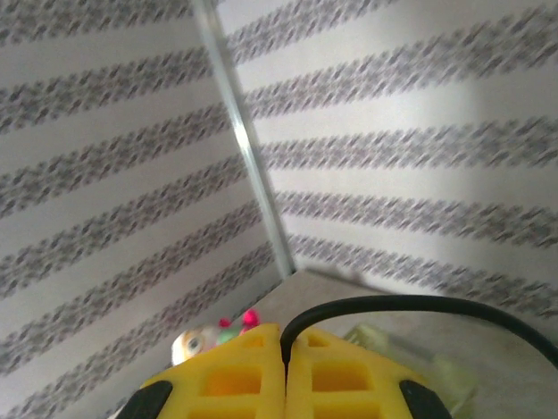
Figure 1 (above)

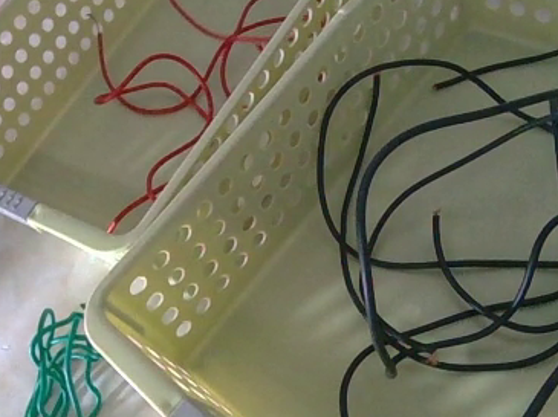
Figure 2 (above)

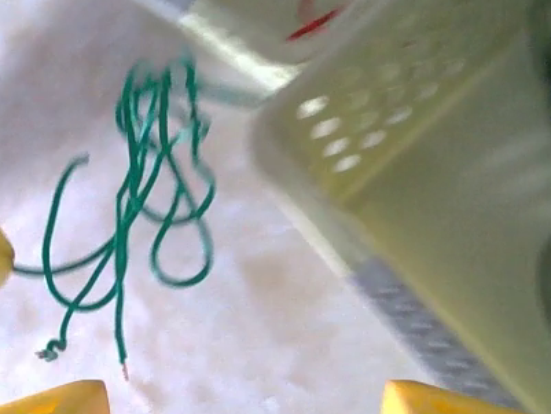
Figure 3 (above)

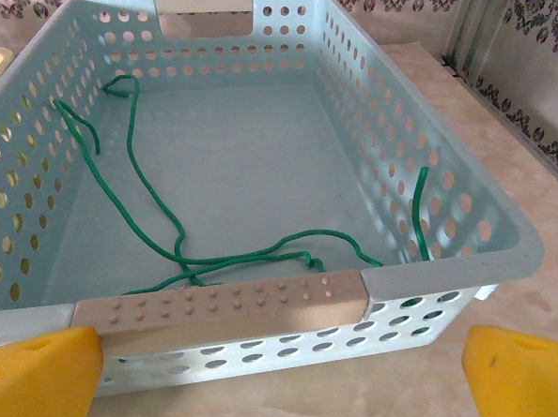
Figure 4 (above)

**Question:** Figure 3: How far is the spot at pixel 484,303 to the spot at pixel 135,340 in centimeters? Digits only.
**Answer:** 16.3

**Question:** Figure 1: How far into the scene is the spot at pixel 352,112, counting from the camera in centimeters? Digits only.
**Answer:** 67.5

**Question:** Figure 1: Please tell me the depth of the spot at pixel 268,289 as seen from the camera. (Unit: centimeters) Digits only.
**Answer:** 103.8

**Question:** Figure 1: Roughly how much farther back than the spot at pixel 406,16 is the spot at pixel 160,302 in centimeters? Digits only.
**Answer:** 29.3

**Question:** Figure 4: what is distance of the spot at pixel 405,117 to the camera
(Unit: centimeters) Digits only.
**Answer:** 19.5

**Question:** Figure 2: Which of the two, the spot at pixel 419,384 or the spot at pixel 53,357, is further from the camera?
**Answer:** spot at pixel 53,357

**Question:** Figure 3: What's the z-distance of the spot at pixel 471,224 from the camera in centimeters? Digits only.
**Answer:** 22.9

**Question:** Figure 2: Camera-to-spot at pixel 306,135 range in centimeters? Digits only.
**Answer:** 30.4

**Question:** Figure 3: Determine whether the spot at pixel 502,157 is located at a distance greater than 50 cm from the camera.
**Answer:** No.

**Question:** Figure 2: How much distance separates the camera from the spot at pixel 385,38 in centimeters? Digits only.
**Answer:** 32.3

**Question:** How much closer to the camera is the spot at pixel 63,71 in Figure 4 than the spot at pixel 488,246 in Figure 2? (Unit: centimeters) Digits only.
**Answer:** 4.6

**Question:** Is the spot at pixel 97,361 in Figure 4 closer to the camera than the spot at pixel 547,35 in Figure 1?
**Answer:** Yes.

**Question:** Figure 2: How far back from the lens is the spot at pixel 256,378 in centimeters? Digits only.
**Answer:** 29.0

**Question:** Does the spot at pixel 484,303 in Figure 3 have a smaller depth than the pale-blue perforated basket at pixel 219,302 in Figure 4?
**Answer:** No.

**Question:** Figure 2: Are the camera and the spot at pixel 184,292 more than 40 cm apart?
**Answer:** No.

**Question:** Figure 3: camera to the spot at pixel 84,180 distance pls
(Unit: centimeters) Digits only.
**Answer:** 31.5

